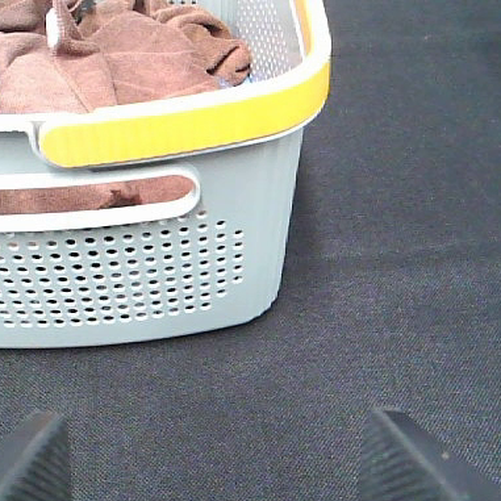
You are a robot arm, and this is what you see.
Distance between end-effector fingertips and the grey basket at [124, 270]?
25.9 cm
